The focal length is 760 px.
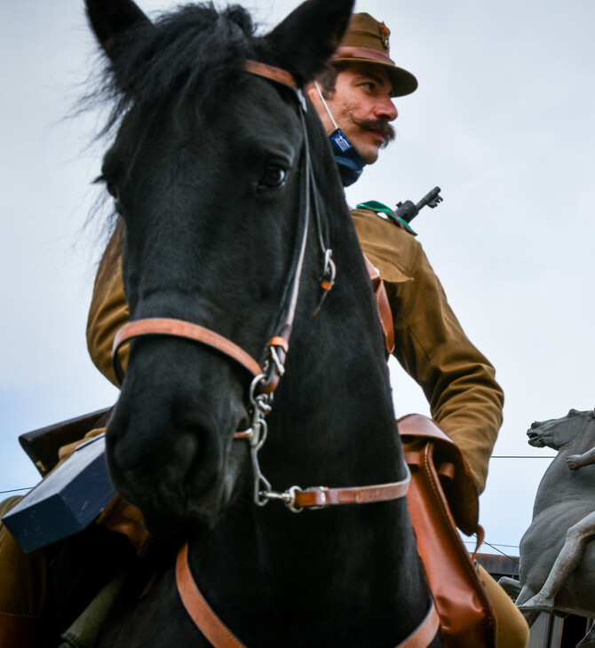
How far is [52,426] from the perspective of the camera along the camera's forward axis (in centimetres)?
262

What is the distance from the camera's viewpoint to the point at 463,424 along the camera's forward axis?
2707 millimetres

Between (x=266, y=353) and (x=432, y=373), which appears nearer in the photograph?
(x=266, y=353)

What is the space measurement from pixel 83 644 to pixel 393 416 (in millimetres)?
1031

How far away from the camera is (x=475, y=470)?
8.41 ft

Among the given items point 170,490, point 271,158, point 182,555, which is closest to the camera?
point 170,490

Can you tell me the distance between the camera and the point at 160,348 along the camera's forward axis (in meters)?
1.39

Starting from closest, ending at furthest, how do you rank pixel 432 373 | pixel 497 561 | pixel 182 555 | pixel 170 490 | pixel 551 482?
pixel 170 490, pixel 182 555, pixel 432 373, pixel 551 482, pixel 497 561

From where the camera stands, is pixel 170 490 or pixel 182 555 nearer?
pixel 170 490

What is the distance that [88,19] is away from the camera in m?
2.05

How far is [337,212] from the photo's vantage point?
1.99m

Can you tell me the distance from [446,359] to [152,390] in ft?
6.11

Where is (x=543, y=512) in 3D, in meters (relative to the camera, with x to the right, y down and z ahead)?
(3.07, 2.36, 9.46)

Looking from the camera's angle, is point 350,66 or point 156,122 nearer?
point 156,122

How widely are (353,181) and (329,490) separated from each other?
1.77 metres

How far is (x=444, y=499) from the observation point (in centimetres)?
220

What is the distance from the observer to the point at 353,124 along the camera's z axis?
325cm

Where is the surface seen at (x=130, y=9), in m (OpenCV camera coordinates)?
(-0.45, -0.84, 2.03)

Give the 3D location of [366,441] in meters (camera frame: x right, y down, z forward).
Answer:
(0.17, 0.29, 1.86)

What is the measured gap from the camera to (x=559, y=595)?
8.45m

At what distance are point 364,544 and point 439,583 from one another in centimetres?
37

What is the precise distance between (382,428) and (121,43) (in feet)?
3.83

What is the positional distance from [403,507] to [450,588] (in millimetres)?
311
